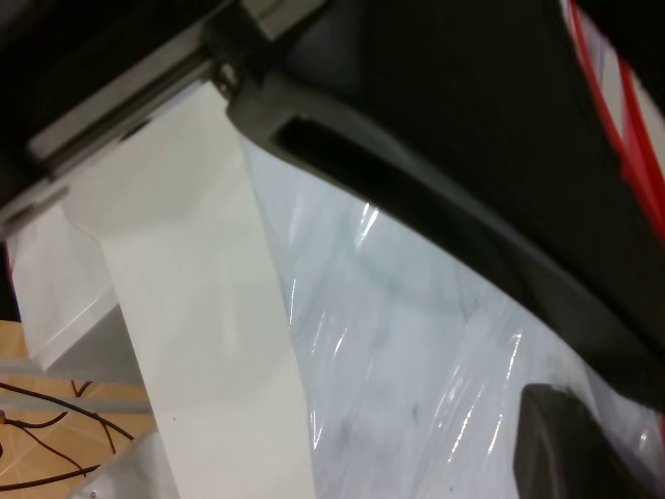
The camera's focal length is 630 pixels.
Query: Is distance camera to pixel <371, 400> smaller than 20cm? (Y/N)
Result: N
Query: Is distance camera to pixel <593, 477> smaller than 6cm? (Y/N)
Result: N
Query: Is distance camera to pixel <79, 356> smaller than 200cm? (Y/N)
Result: Y
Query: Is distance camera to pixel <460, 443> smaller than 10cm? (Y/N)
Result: N
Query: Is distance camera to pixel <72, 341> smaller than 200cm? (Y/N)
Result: Y
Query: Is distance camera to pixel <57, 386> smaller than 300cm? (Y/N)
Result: Y
